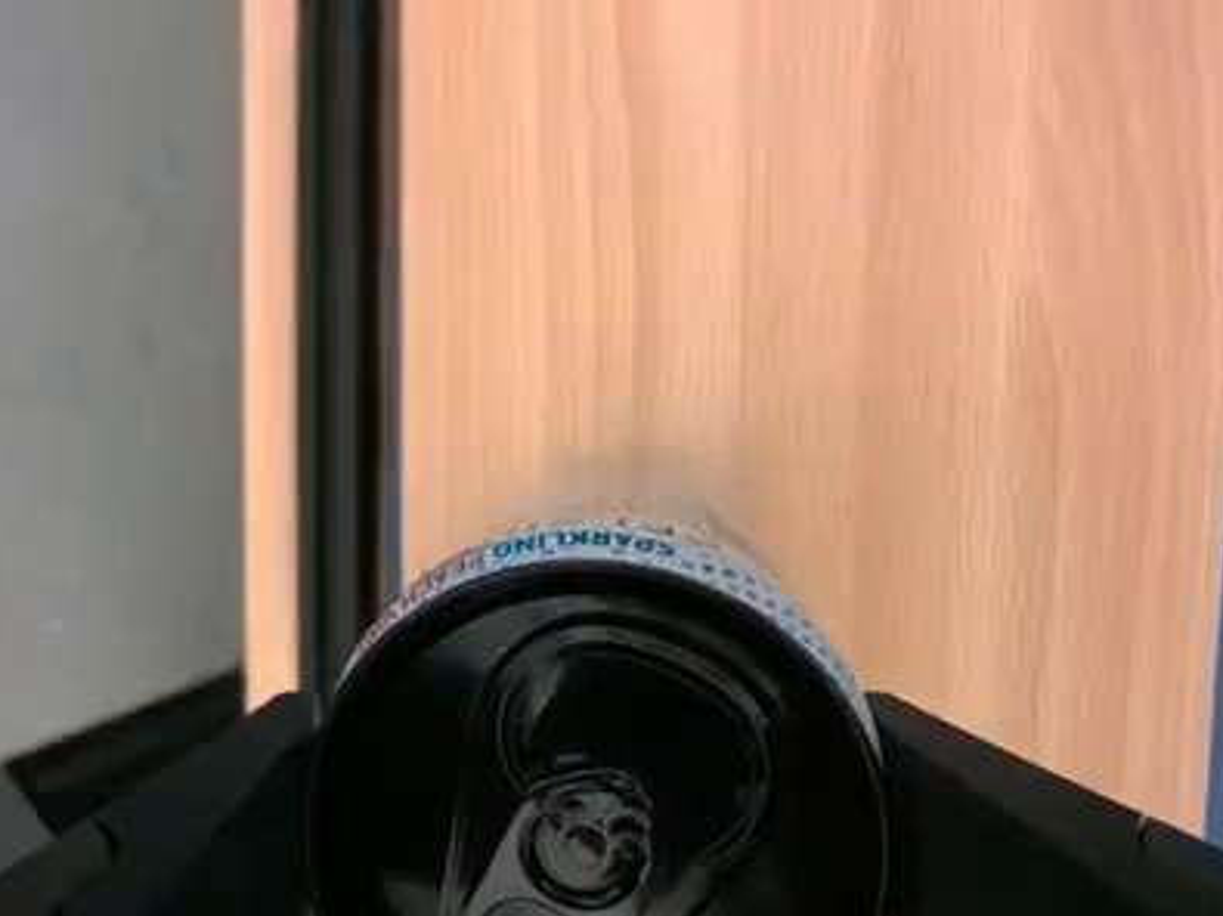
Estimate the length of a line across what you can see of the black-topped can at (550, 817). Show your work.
Physical size ≈ 5.1 cm
Endpoints: (310, 840), (877, 787)
Apparent size = √((877 - 310)² + (840 - 787)²) = 569 px
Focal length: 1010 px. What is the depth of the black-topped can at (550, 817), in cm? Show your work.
Depth = focal length × physical size / apparent size = 1010 × 5.1 / 569 = 9.1 cm
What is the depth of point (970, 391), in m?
0.24
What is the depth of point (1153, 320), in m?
0.23
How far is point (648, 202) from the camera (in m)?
0.26
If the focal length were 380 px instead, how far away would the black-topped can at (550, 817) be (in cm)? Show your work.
Depth = focal length × physical size / apparent size = 380 × 5.1 / 569 = 3.4 cm
